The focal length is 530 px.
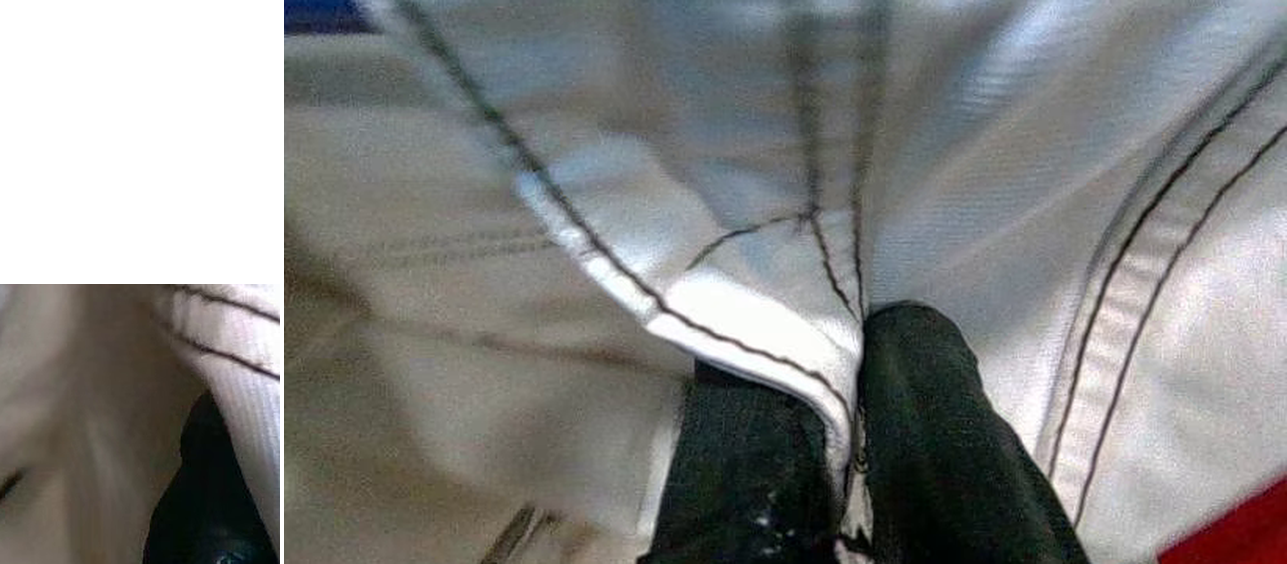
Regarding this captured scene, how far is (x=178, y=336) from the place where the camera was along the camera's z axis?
6.3 centimetres

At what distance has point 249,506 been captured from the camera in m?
0.06

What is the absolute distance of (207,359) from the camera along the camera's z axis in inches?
2.32

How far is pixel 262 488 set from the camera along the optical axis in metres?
0.06

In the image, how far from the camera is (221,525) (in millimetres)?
57

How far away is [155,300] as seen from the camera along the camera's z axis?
68mm

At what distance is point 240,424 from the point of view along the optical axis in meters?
0.06
